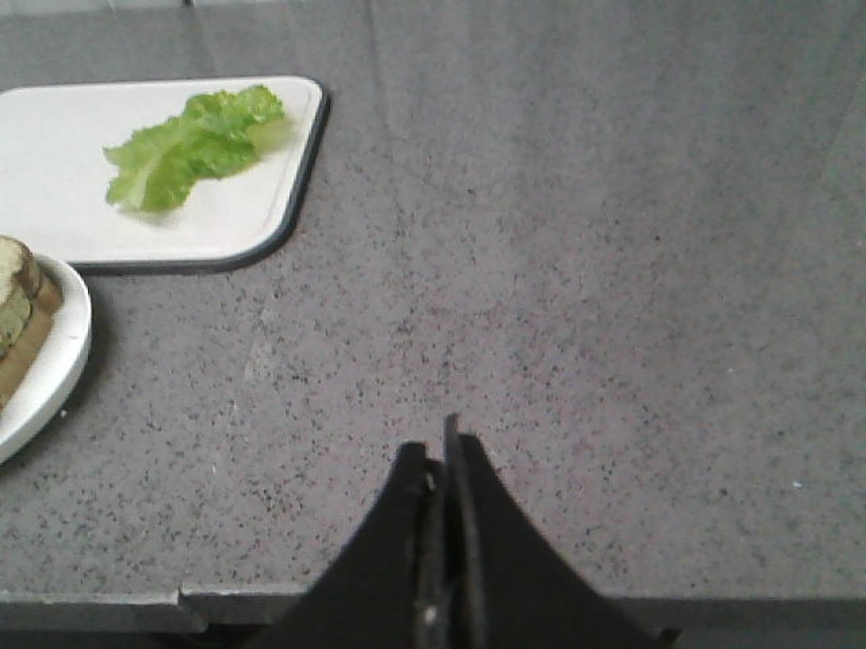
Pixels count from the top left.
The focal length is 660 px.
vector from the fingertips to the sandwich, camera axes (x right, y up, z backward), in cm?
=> -22.4, 3.8, -25.7
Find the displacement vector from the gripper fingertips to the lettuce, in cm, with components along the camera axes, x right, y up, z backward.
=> -14.8, 16.0, -35.9
